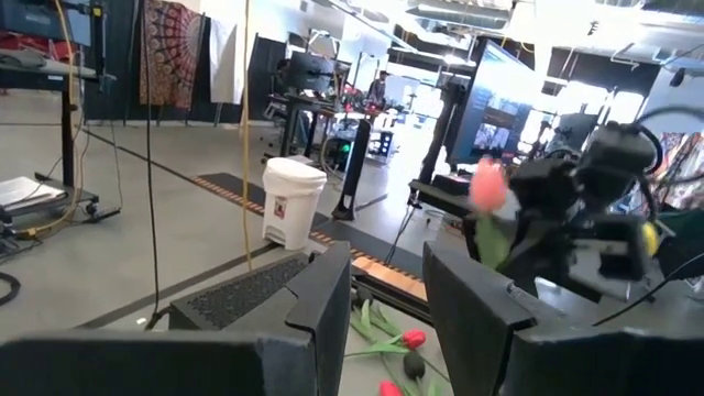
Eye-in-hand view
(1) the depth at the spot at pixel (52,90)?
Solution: 210.0 cm
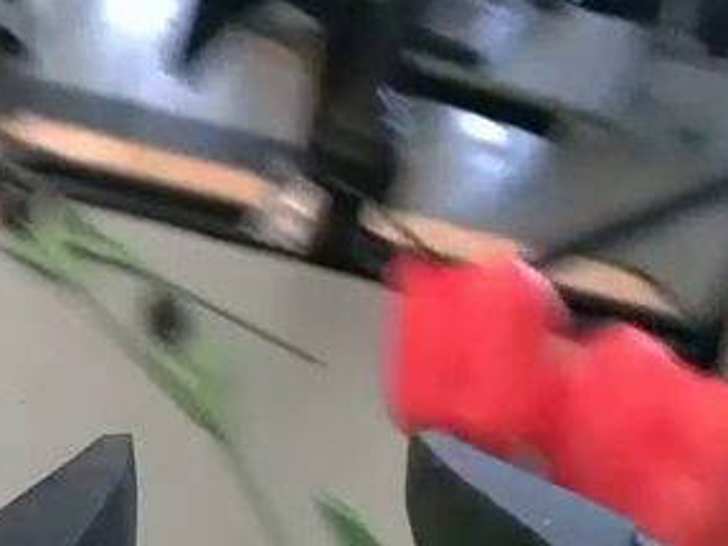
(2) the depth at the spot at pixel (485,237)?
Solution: 96.3 cm
